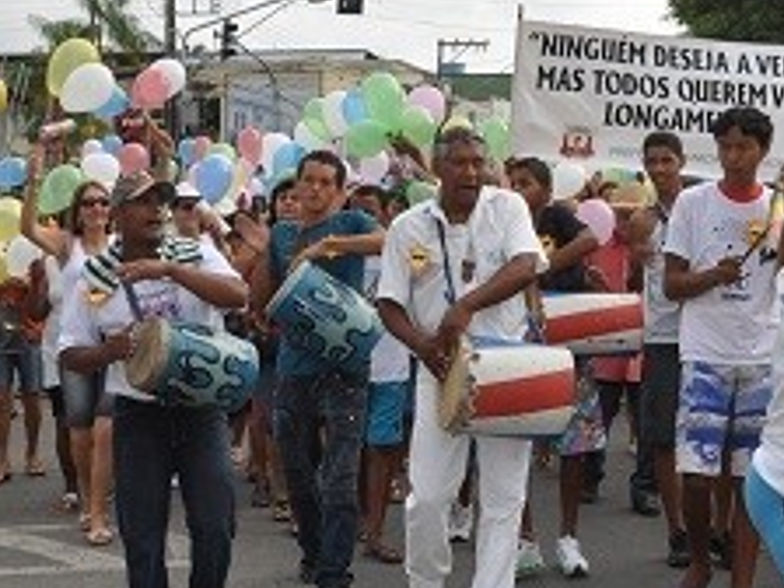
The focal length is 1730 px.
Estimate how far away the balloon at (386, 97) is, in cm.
957.8
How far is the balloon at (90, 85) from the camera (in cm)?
955.9
